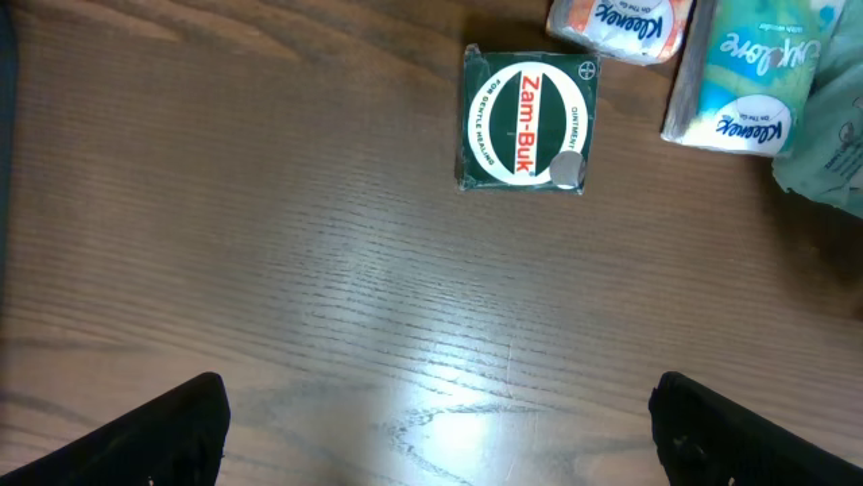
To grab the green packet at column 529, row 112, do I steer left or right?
right

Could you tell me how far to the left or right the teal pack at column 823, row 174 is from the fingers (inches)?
right: 7.1

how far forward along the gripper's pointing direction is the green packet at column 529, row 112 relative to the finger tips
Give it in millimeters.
135

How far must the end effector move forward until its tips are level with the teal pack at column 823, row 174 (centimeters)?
12.3

